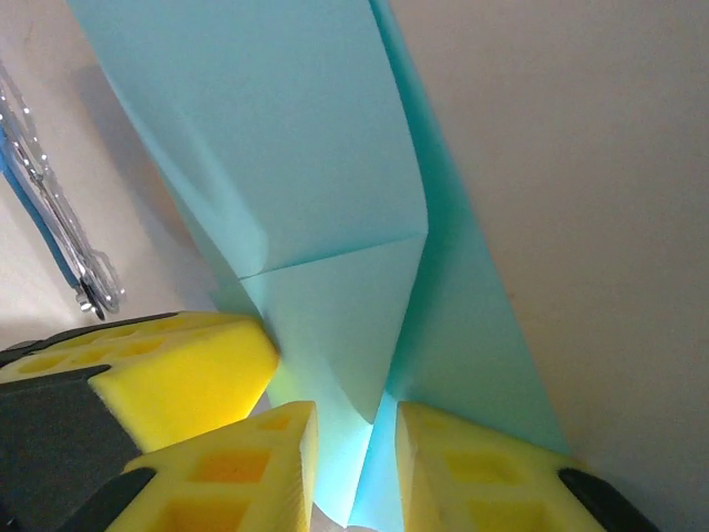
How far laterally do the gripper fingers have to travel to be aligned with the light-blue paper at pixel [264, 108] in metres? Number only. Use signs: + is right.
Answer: -0.018
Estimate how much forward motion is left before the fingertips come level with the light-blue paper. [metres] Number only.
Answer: 0.015
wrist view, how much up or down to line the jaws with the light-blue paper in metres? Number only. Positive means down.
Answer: -0.062
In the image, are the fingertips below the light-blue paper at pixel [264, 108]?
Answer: yes
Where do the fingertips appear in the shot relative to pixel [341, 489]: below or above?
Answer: above
